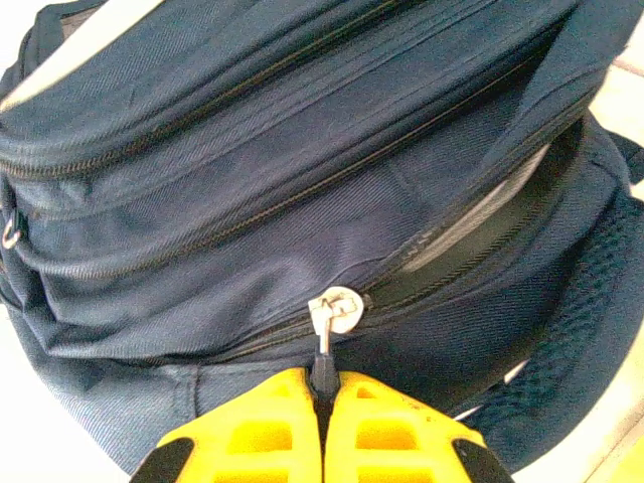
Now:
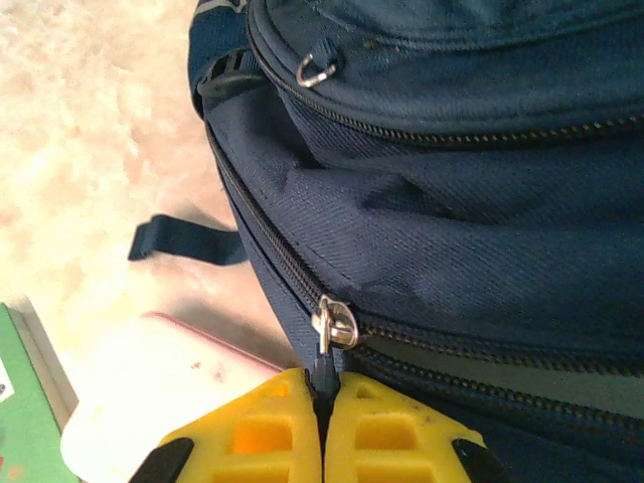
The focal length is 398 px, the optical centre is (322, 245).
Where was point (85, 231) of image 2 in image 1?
out of view
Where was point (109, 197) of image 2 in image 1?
out of view
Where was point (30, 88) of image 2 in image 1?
out of view
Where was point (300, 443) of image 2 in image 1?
on the gripper
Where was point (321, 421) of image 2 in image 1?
on the gripper
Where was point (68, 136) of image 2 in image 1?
out of view
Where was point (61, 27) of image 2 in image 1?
out of view
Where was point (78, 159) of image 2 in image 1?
out of view
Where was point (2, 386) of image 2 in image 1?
out of view
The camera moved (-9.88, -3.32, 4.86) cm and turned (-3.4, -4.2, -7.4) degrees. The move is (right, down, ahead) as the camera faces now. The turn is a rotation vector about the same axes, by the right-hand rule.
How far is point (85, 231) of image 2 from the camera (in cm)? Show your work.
Match in image 1: out of view, so can't triangulate
Estimated depth ≈ 27.8 cm
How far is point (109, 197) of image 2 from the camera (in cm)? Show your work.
Match in image 1: out of view, so can't triangulate
Estimated depth ≈ 28.7 cm
